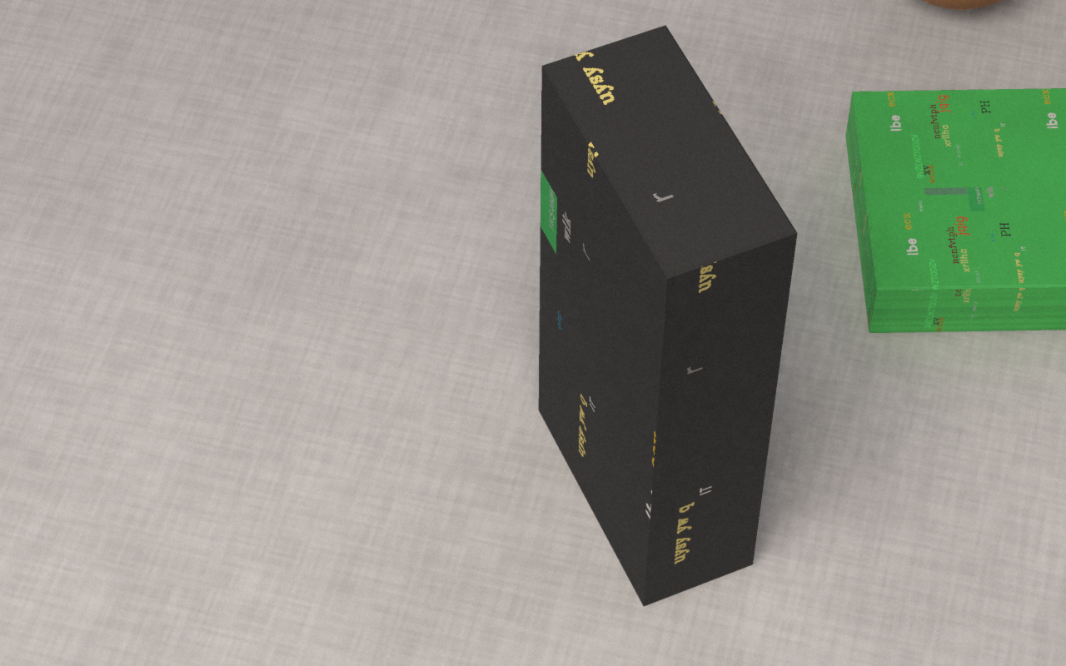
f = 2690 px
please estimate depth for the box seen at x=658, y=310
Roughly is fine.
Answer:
74 centimetres.
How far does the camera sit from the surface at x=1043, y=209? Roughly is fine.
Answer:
92 centimetres.
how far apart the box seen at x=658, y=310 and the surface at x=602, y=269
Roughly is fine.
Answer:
4 centimetres.
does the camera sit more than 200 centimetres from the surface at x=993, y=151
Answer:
No.
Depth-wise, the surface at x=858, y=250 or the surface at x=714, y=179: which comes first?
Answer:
The surface at x=714, y=179.
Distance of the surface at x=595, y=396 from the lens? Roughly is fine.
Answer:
83 centimetres.
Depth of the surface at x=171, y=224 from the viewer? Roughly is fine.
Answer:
95 centimetres.
